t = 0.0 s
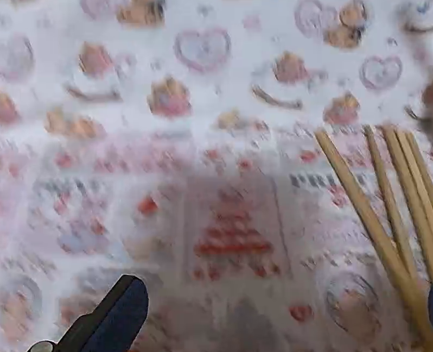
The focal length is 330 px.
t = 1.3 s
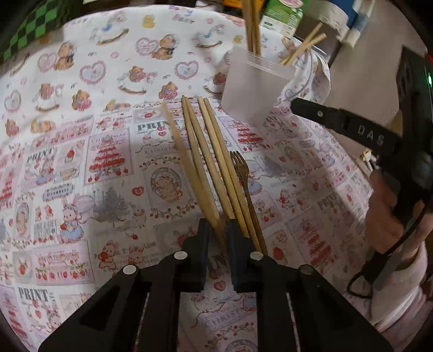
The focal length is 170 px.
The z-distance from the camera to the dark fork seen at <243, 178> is 0.17 m.
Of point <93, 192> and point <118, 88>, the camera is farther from point <118, 88>.
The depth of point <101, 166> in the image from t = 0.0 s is 0.22 m.
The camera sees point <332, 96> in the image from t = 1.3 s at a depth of 0.31 m.
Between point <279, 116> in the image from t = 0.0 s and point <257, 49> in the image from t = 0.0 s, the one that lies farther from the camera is point <279, 116> in the image from t = 0.0 s.
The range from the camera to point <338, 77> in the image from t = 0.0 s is 0.22 m.
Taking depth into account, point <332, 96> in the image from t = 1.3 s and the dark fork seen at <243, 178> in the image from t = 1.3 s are 0.38 m apart.
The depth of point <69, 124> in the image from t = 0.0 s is 0.24 m.
